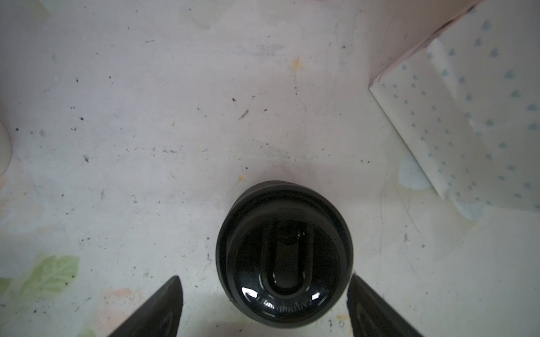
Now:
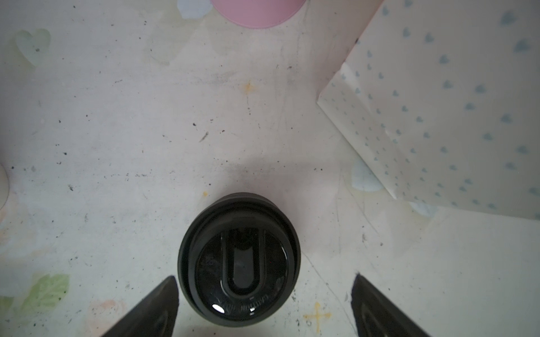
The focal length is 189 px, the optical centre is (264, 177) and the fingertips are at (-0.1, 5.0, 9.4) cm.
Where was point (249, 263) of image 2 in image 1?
[293, 260]
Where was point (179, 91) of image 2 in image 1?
[219, 60]
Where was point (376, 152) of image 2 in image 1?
[434, 147]
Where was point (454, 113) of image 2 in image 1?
out of view
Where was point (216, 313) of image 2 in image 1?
[255, 310]
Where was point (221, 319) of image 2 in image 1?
[259, 317]
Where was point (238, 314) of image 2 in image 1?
[278, 315]
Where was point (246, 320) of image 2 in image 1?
[288, 322]
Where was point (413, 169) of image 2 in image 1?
[493, 167]
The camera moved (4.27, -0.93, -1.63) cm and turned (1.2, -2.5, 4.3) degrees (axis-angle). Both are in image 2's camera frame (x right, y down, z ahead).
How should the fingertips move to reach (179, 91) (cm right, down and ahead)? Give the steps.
In image 1: (219, 60)
Lens distortion: small
With the camera's turn undone = (219, 60) rotated by (-1.2, 2.5, -4.3) degrees = (220, 70)
Shift in x = 220 - 179 = 41 px
Pixels from centre = 220 - 264 = -44 px
Depth = (focal length × move right - pixels from centre × move ahead) / shift = (189 × 4.27 - (-44) × (-1.63)) / 41 = (807.03 - 71.72) / 41 = 735.31 / 41 = 17.9 cm
Right of the camera ≈ -8.1 cm
Down from the camera ≈ -7.7 cm
From the fingertips = (right, down, depth) - fingertips = (-8.1, -7.7, 17.9) - (-0.1, 5.0, 9.4) = (-8.0, -12.7, 8.5) cm
Between the fingers? no
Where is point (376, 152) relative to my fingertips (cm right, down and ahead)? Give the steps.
In image 1: (434, 147)
Lens distortion: small
With the camera's turn undone = (434, 147) rotated by (-1.2, 2.5, -4.3) degrees = (446, 136)
Shift in x = 446 - 376 = 70 px
Pixels from centre = 446 - 264 = 182 px
Depth = (focal length × move right - pixels from centre × move ahead) / shift = (189 × 4.27 - 182 × (-1.63)) / 70 = (807.03 - (-296.66)) / 70 = 1103.69 / 70 = 15.8 cm
Right of the camera = (x - centre x) × depth / focal length = (376 - 264) × 15.8 / 189 = 9.4 cm
Down from the camera = (y - centre y) × depth / focal length = (152 - 177) × 15.8 / 189 = -2.1 cm
From the fingertips = (right, down, depth) - fingertips = (9.4, -2.1, 15.8) - (-0.1, 5.0, 9.4) = (9.5, -7.1, 6.4) cm
Between the fingers? no
